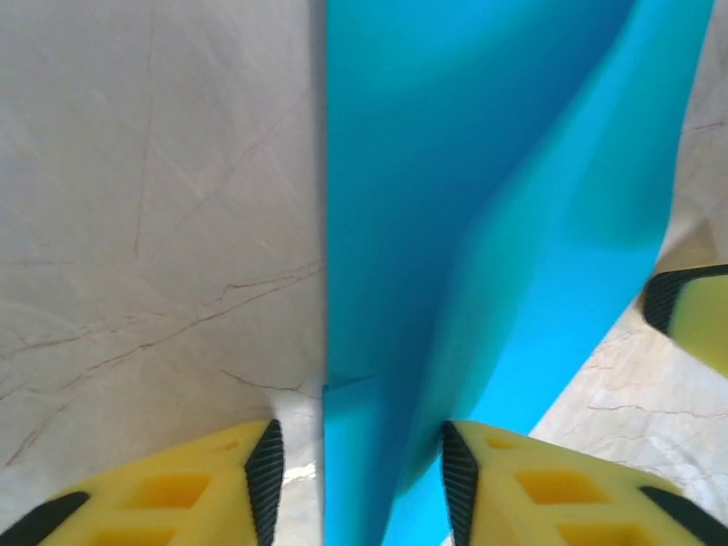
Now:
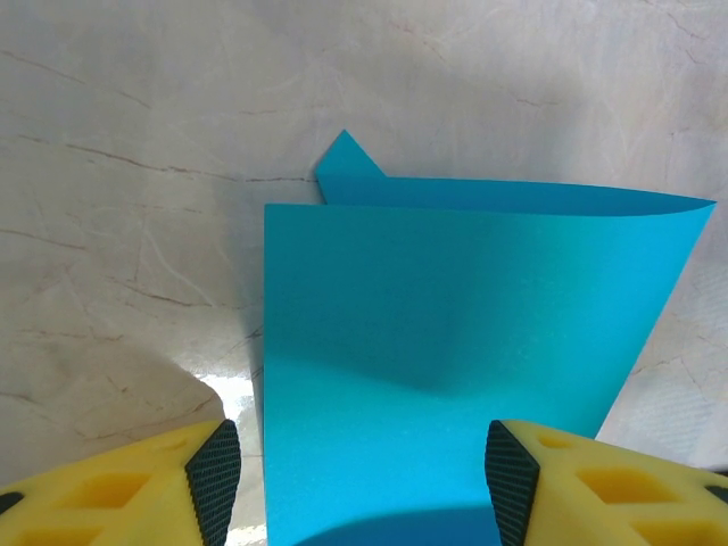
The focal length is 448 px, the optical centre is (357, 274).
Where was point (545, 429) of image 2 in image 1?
on the gripper
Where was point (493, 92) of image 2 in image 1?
out of view
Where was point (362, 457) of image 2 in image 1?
hidden
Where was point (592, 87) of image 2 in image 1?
out of view
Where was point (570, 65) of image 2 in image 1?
out of view
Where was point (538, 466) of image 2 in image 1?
on the gripper
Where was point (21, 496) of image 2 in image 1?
on the gripper
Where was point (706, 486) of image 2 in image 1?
on the gripper
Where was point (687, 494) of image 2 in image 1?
on the gripper
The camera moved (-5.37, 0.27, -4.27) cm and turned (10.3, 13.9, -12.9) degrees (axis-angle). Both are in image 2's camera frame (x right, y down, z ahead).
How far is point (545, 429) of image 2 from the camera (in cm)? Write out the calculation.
Same point in image 1: it moves with the camera, so can't triangulate
Estimated depth ≈ 8.2 cm
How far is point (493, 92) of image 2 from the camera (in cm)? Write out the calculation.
Same point in image 1: out of view, so can't triangulate
Estimated depth ≈ 10.6 cm
